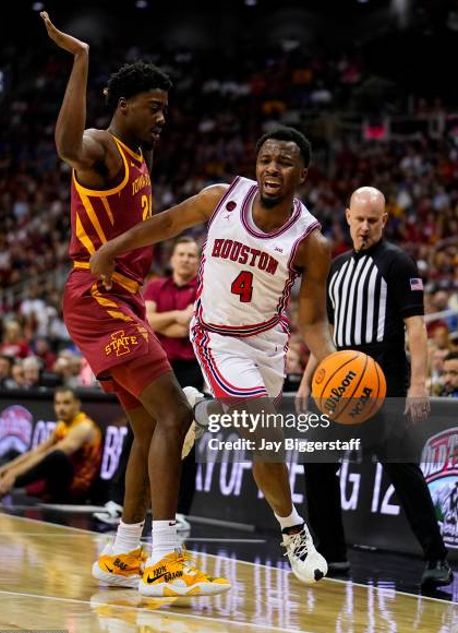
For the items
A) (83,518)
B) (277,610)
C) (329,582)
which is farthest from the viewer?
(83,518)

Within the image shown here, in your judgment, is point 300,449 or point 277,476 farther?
point 300,449

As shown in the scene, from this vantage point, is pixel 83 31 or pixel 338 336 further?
pixel 83 31

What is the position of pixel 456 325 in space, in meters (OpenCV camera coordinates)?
(2.62, 0.11, 25.60)

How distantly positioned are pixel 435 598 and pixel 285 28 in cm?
5343

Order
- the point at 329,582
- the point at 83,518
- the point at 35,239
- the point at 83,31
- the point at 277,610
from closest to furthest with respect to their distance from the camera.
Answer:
1. the point at 277,610
2. the point at 329,582
3. the point at 83,518
4. the point at 35,239
5. the point at 83,31

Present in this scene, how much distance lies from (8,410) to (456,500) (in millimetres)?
9261

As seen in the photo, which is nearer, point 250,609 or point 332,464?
point 250,609

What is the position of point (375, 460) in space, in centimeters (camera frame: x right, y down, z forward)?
(91, 89, 1383)

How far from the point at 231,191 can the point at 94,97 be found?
4892cm

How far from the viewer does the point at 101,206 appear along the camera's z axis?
10234 mm

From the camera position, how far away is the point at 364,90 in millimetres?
51695

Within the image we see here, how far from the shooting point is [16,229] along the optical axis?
162 feet

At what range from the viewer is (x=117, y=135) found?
34.7 feet

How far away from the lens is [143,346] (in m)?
10.0

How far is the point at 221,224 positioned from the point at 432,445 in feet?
12.1

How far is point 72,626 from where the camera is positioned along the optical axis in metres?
8.26

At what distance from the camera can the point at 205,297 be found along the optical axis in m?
10.1

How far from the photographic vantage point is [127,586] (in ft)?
34.0

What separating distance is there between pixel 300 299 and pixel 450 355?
5.58 m

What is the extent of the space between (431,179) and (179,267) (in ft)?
79.4

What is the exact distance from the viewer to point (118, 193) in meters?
10.3

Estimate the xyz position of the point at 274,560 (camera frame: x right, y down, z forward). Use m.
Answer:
(0.26, 1.42, 12.91)
